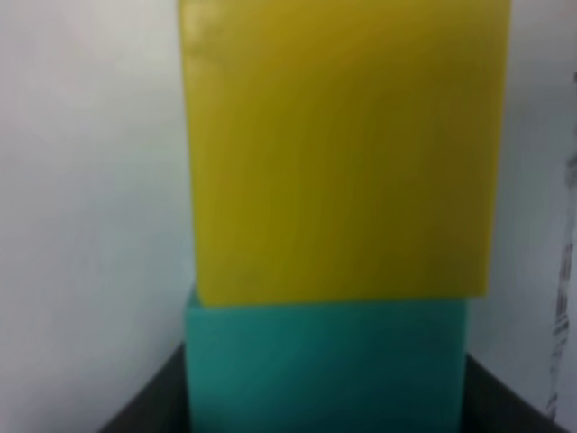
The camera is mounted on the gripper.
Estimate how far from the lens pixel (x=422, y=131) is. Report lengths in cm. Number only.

7.8

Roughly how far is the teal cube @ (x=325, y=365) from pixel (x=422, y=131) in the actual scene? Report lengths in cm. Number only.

3.9

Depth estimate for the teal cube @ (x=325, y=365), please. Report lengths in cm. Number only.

8.7

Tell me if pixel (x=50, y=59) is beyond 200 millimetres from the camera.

No

